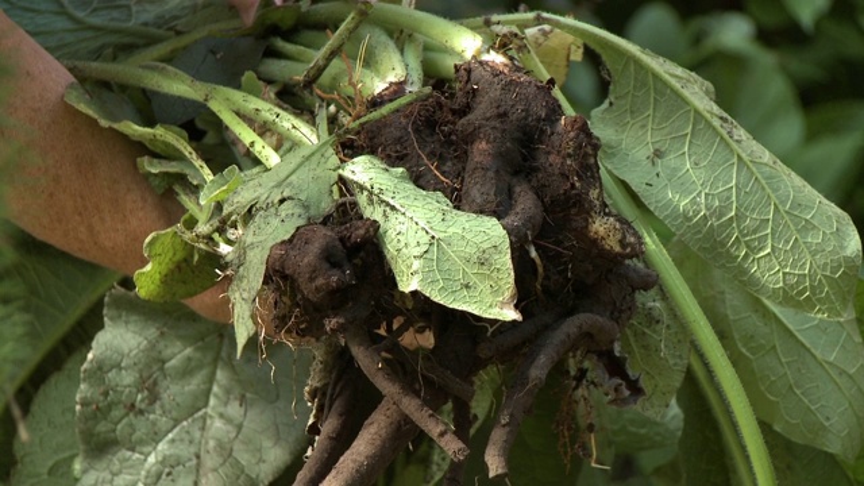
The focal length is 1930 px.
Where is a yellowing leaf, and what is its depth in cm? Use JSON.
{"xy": [436, 242], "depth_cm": 90.0}
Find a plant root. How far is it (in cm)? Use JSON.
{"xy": [536, 377], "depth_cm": 91.3}
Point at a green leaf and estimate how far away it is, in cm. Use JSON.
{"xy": [718, 181], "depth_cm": 105.2}
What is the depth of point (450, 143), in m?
0.972
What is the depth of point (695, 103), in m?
1.075
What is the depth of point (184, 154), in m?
1.049
